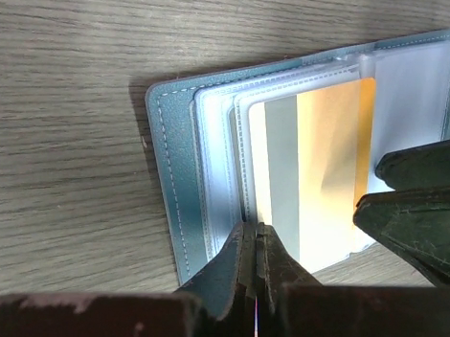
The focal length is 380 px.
the blue card holder at (170, 101) approach depth from fingertips	1.7 cm
